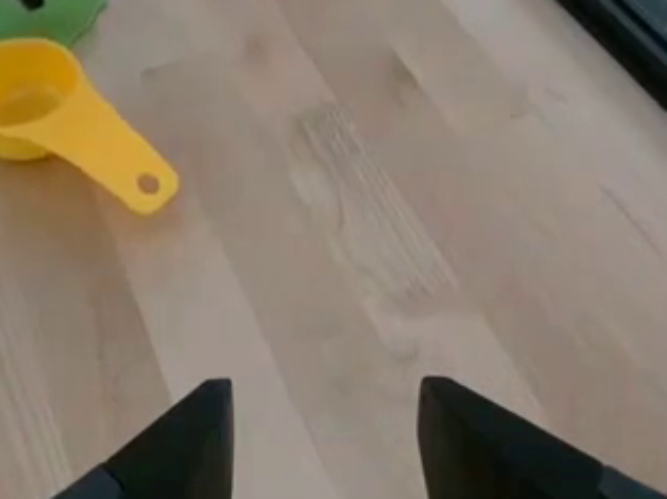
Of point [277, 388] and point [500, 262], which has the smaller depth?
=> point [277, 388]
Estimate the camera's range to point [200, 236]. [cm] Leave out the unit.
=> 32.7
Is point [372, 168] nearer the camera than point [560, 343], or is it the reverse?
=> point [560, 343]
Estimate how far point [500, 262] lies from point [200, 236] in the physical scene. [cm] Leave out the unit.
=> 14.1
